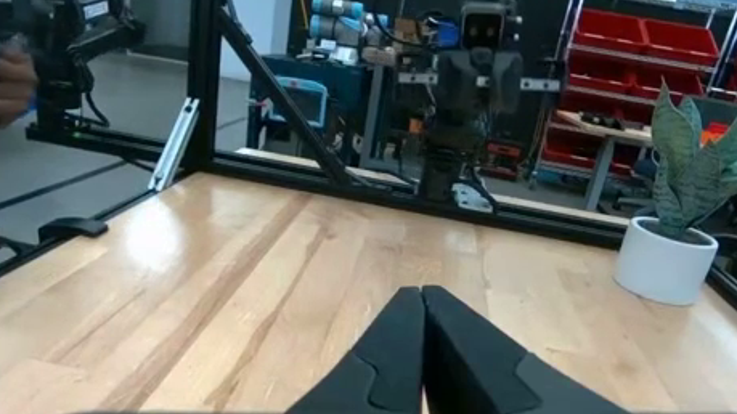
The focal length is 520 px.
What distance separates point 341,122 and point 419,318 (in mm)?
2716

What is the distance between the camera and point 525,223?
0.732 meters

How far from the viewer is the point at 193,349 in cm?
37.5

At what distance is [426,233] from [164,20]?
546.5 cm

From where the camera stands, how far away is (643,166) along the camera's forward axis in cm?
347.5

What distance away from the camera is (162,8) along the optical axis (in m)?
5.275

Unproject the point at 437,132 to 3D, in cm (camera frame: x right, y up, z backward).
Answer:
(9.4, 10.1, -70.9)

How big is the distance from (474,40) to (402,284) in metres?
0.276

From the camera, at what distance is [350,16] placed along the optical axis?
2.685 metres

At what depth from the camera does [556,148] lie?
12.562 ft

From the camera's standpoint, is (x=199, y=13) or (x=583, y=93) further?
(x=583, y=93)

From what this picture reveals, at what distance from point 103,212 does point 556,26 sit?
4.000 metres

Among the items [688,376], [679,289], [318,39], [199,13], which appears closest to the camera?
[688,376]

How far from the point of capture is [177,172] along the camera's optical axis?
737 mm

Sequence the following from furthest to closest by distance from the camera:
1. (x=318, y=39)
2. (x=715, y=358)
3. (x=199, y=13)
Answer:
(x=318, y=39) > (x=199, y=13) > (x=715, y=358)

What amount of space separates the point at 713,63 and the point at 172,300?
433.2 centimetres

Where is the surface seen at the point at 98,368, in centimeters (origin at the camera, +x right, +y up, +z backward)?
(-17.9, -10.7, -33.9)

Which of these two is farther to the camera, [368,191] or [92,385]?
[368,191]

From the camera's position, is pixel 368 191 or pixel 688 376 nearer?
pixel 688 376

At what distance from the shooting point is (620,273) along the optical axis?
0.609 m

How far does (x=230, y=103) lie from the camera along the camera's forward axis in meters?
3.318

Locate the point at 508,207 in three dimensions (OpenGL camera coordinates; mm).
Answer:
(208, -2, -776)

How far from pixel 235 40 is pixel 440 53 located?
1.028 ft
